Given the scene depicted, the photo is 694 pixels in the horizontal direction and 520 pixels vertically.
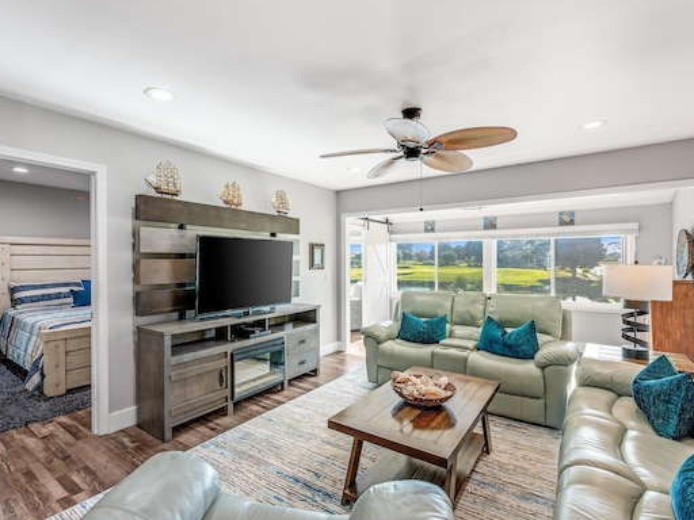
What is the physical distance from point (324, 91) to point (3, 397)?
4.24 metres

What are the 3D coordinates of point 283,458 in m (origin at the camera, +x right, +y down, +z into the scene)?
(-0.45, 1.40, 2.48)

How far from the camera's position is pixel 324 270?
205 inches

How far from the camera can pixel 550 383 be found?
9.74 ft

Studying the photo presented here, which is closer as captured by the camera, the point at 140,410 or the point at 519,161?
the point at 140,410

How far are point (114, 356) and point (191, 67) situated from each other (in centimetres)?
233

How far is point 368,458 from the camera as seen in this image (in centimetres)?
250

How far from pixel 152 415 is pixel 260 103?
8.39 ft

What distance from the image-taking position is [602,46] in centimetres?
183

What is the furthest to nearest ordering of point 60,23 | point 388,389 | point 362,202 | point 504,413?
point 362,202, point 504,413, point 388,389, point 60,23

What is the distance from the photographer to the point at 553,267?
5.94 m

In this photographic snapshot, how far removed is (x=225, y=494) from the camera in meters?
1.19

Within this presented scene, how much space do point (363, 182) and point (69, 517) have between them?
4265 millimetres

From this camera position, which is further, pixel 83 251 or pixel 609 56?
pixel 83 251

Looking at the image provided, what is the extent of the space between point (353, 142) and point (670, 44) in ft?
6.94

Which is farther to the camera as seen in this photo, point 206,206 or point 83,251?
point 83,251

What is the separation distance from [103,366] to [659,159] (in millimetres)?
5143

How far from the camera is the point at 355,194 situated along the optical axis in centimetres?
524

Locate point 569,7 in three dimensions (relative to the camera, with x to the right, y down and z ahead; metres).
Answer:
(0.94, -1.07, 1.54)

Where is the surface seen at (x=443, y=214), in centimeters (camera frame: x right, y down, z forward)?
(172, -81, 638)

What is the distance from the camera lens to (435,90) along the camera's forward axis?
2.28m

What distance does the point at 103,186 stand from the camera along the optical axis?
2791mm

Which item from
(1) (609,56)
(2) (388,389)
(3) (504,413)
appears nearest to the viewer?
(1) (609,56)
